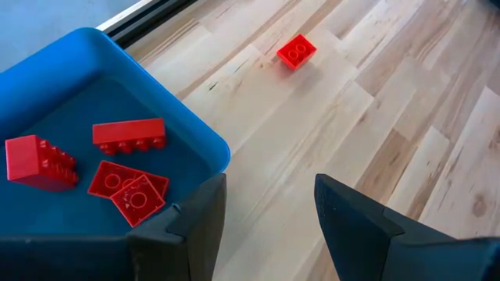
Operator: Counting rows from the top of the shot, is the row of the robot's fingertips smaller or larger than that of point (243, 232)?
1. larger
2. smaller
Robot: 2
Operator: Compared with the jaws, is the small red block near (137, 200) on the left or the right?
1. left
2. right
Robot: 1
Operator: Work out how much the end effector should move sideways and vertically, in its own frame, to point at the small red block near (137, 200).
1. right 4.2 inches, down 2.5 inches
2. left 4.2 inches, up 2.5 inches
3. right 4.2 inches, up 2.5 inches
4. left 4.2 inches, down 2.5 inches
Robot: 4
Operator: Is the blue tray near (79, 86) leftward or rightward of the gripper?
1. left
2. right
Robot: 1
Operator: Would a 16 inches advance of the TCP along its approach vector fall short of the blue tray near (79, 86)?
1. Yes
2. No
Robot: 2
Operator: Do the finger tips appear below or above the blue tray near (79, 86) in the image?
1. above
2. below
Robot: 2
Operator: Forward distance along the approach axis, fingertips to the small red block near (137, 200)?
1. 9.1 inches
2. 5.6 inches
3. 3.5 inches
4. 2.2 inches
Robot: 3
